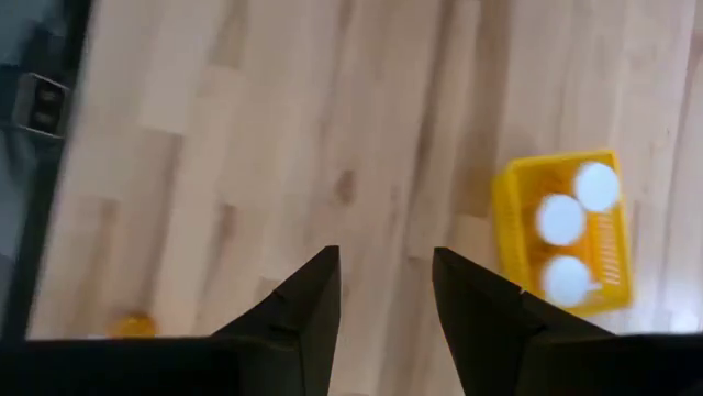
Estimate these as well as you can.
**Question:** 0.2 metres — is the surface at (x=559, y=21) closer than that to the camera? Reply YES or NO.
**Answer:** NO

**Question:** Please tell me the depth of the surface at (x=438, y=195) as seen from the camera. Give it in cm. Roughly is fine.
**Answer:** roughly 37 centimetres

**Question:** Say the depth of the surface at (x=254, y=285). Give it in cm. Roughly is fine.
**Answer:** roughly 34 centimetres

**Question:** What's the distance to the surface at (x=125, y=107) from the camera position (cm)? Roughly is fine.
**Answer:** roughly 32 centimetres

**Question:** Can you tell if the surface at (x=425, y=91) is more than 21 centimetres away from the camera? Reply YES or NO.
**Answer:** YES

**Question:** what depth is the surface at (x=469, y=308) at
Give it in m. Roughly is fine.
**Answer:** roughly 0.08 metres

